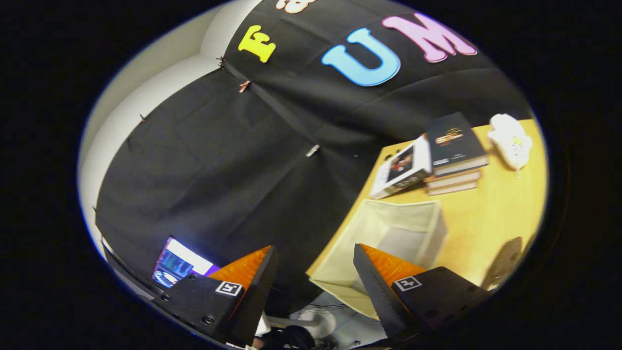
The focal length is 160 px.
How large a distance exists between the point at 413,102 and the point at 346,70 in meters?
0.351

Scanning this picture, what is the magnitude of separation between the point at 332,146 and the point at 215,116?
82.6cm

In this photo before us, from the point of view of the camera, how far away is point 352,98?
0.711 metres

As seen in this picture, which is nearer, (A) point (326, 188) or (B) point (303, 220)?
(B) point (303, 220)

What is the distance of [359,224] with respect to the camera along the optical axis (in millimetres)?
372

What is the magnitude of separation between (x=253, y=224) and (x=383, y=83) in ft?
3.444

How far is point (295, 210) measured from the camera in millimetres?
940

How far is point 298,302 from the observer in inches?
29.83

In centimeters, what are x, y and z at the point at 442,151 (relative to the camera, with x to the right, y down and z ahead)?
(35.3, -7.9, 32.5)

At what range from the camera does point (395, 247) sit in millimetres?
347

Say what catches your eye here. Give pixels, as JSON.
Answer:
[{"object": "bench", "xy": [493, 215]}]

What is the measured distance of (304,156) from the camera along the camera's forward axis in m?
1.050

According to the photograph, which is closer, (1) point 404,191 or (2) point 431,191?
(2) point 431,191

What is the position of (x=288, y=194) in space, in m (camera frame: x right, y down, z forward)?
(-0.137, 0.132, 0.948)

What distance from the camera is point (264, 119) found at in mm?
993

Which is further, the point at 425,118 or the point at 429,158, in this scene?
the point at 425,118

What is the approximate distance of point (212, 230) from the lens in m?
0.710

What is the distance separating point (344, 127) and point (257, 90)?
27.30 inches
